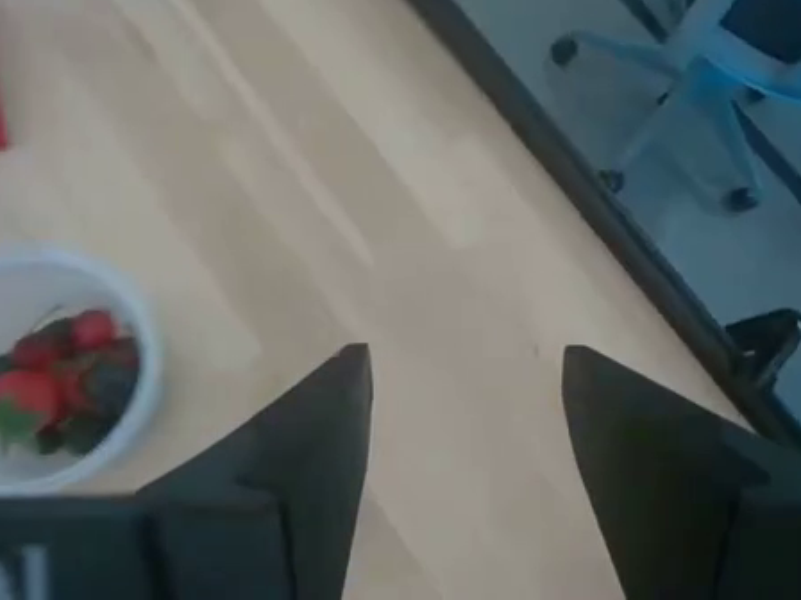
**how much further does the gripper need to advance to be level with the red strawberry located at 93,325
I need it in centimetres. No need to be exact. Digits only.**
19

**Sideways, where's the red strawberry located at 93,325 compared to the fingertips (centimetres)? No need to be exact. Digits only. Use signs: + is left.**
19

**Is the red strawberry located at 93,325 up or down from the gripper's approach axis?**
down

